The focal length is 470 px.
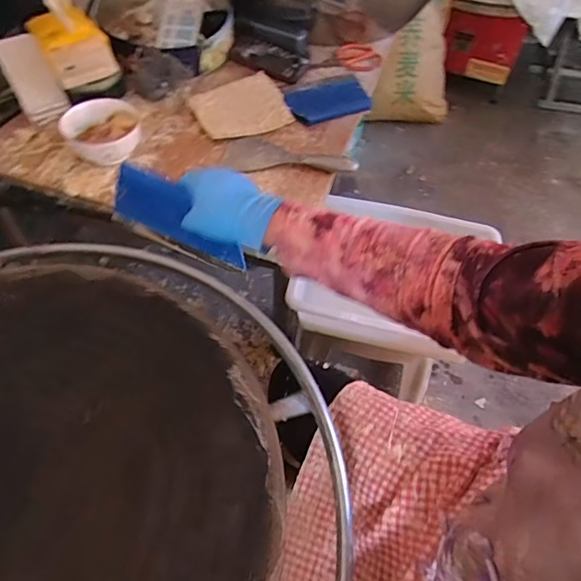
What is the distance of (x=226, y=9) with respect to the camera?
100.9 cm

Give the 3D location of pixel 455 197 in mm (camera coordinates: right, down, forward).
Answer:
(554, -314, 1588)

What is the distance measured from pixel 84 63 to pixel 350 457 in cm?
75.9

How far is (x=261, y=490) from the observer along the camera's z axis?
0.464 metres

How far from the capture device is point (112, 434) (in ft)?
1.591

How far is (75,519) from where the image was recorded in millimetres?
440

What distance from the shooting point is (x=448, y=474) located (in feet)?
1.660

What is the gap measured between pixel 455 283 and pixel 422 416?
267 millimetres

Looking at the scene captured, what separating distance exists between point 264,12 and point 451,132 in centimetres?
102.8

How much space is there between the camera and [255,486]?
46.5cm

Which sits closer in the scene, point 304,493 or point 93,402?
point 93,402

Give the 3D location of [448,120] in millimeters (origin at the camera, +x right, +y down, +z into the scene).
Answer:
(602, -652, 1806)

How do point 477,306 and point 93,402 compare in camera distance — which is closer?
point 477,306

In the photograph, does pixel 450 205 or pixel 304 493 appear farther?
pixel 450 205

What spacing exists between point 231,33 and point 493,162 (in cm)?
109.4

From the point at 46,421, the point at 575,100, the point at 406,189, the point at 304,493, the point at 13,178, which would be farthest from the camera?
the point at 575,100

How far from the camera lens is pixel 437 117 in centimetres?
180.4

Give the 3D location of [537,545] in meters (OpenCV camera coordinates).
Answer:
(0.112, 0.115, 0.214)

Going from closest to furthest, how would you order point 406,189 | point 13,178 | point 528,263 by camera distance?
point 528,263 < point 13,178 < point 406,189

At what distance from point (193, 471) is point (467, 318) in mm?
301

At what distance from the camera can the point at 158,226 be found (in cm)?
60.5

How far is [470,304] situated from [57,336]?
0.467 m

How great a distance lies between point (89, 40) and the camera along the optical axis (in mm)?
780
